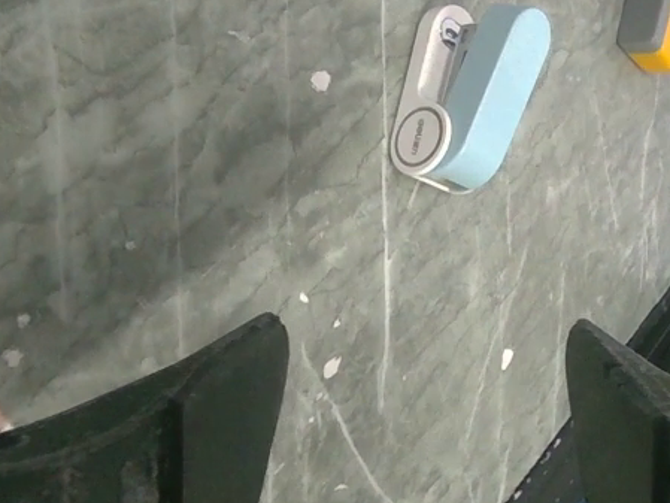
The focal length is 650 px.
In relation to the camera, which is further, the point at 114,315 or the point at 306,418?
the point at 306,418

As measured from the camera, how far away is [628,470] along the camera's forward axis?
91mm

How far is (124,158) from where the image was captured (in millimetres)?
171

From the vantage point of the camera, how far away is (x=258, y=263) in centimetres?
20.0

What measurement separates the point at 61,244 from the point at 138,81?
0.04 meters

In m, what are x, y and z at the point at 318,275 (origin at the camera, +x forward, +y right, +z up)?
(0.215, -0.004, -0.008)

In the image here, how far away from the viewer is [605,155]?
33.0 centimetres

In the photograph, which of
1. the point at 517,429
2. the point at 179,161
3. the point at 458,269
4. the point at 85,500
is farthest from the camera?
the point at 517,429

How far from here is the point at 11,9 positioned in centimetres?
15.1

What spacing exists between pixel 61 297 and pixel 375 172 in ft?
0.34

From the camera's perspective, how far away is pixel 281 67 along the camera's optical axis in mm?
195

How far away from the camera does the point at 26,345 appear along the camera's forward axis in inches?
6.40

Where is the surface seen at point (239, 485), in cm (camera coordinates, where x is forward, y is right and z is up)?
(12.2, -1.7, -4.3)

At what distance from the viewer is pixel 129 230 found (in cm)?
17.4

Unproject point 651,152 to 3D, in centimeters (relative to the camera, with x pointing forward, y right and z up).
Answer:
(36.7, 19.3, 6.1)

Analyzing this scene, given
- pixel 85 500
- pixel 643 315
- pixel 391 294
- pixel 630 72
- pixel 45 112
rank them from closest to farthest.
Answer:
pixel 85 500
pixel 45 112
pixel 391 294
pixel 630 72
pixel 643 315

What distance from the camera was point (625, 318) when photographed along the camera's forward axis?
0.38 meters

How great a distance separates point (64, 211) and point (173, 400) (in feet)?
0.27

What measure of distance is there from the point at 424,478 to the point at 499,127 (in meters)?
0.15

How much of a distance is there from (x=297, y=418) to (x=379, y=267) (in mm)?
59

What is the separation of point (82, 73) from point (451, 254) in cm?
14.8

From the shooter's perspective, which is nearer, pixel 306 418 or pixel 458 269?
pixel 306 418

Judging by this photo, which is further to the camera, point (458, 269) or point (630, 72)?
point (630, 72)
